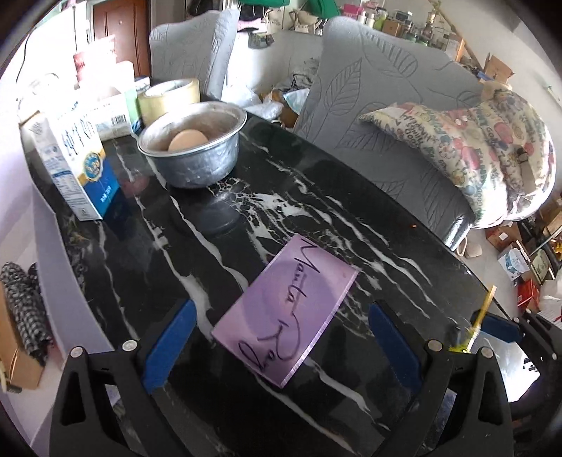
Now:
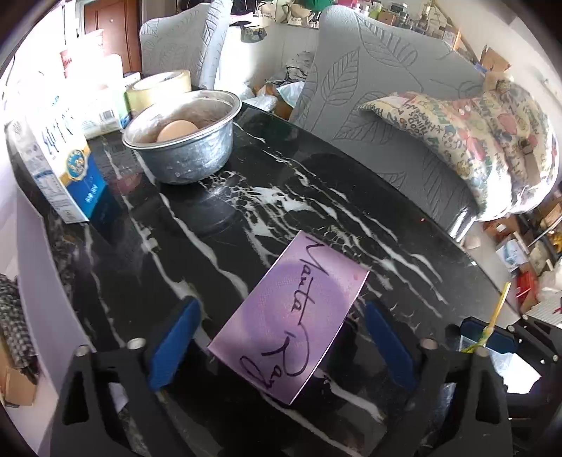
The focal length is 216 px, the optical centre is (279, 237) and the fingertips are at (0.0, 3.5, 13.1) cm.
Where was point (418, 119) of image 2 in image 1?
[415, 130]
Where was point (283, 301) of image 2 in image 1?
[278, 294]
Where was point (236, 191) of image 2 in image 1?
[240, 197]
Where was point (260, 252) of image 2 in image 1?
[260, 252]
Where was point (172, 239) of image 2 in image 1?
[181, 238]
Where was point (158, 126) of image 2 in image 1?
[170, 134]
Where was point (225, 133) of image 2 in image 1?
[231, 143]
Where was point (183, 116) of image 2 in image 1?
[193, 125]
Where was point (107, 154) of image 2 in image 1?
[119, 157]
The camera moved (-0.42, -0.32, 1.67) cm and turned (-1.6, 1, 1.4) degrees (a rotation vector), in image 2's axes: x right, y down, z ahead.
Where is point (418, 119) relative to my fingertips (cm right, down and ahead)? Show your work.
Match in image 1: (415, 130)
Lens distortion: too large to triangulate
Depth by eye ≈ 20.5 cm
Right of the camera ≈ 17.9 cm
Down from the camera ≈ -15.3 cm
Offset = (right, down, depth) - fingertips = (17.9, -15.3, 20.5) - (0.0, 3.5, 13.1) = (17.9, -18.8, 7.4) cm
Between the fingers? no
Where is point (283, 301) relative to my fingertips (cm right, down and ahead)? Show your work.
Match in image 1: (278, 294)
Lens distortion: too large to triangulate
Depth by eye ≈ 10.9 cm
Right of the camera = (x - centre x) * depth / focal length = (283 - 279) * 10.9 / 216 = 0.2 cm
Down from the camera = (y - centre y) * depth / focal length = (301 - 237) * 10.9 / 216 = 3.2 cm
Offset = (right, down, depth) - fingertips = (0.2, 3.2, 10.9) - (0.0, 3.5, 13.1) = (0.2, -0.3, -2.2) cm
Between the fingers? yes
